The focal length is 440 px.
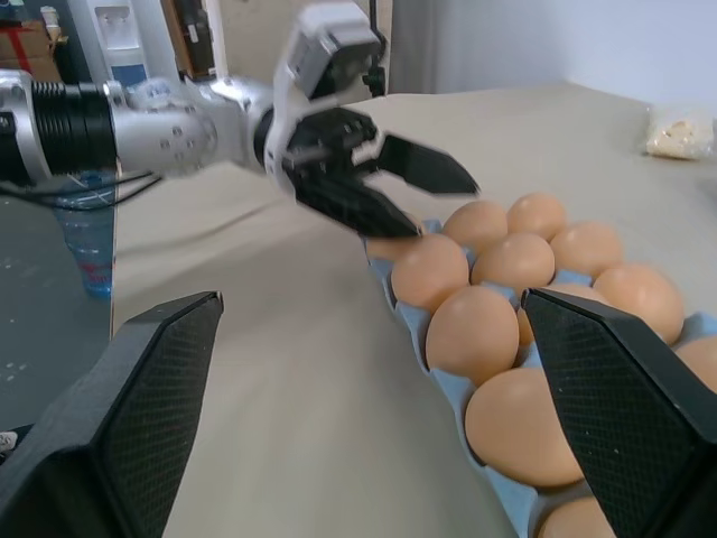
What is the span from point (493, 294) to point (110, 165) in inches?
9.49

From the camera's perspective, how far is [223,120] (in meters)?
0.292

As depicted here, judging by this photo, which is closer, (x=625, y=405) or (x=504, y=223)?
(x=625, y=405)

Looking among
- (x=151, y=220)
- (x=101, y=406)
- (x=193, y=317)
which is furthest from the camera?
(x=151, y=220)

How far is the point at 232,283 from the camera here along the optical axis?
304 mm

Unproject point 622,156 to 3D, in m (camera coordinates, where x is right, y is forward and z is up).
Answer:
(0.309, 0.506, 0.125)

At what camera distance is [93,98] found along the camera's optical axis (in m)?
0.265

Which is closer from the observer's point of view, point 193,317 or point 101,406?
point 101,406

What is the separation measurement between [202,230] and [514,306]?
0.253 metres

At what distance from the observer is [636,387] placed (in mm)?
66

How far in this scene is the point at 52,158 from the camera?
0.258 meters

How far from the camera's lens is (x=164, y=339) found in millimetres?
72

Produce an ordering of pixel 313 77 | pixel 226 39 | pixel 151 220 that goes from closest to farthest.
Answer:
pixel 313 77
pixel 151 220
pixel 226 39

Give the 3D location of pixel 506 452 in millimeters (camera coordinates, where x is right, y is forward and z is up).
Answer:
(54, 155, -66)

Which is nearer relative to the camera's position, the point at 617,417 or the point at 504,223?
the point at 617,417

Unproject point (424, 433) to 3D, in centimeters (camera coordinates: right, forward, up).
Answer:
(3.3, 20.2, -7.6)

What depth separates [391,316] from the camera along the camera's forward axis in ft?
0.888

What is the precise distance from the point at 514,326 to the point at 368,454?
0.085 m

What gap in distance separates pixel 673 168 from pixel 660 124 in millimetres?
83

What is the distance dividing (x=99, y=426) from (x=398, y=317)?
0.730 feet

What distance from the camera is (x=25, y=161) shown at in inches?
9.84

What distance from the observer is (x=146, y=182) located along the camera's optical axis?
17.18 inches

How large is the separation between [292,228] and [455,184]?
0.148 metres
